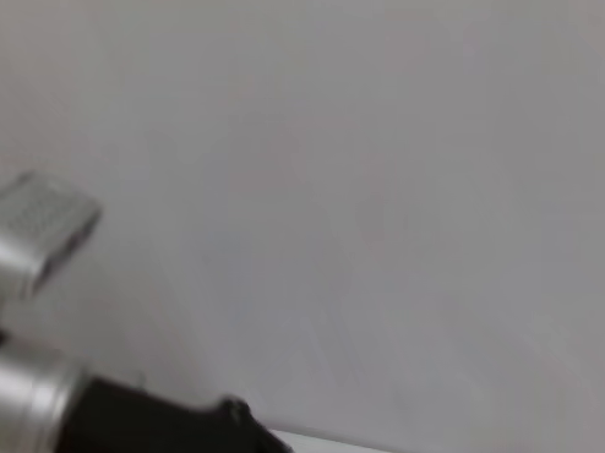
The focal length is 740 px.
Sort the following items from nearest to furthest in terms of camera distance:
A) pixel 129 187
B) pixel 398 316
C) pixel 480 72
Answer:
pixel 480 72, pixel 398 316, pixel 129 187

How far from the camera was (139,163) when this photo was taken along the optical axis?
0.72m

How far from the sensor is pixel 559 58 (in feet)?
1.27

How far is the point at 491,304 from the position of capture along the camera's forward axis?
1.641ft

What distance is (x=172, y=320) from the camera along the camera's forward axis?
82.9 cm

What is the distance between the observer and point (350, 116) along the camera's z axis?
505mm

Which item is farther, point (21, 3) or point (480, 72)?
point (21, 3)

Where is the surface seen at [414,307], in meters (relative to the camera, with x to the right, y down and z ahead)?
(0.084, 0.061, 0.554)

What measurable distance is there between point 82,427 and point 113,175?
404 millimetres

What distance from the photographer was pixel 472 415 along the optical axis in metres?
0.56

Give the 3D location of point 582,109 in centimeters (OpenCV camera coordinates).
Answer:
(14.8, -6.2, 39.3)

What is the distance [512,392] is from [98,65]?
446mm

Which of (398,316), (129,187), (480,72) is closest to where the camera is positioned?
(480,72)

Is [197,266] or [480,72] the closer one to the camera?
[480,72]

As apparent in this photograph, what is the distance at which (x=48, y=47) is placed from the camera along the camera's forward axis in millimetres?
709

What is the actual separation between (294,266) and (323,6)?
23.9cm

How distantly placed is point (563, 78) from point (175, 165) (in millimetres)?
385

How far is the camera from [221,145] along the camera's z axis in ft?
2.03

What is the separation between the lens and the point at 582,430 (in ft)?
1.62

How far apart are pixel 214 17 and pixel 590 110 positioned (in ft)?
0.93

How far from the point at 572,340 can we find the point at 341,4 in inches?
10.11

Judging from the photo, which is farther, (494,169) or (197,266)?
(197,266)

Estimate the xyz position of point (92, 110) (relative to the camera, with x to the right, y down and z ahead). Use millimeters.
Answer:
(-202, -112, 719)
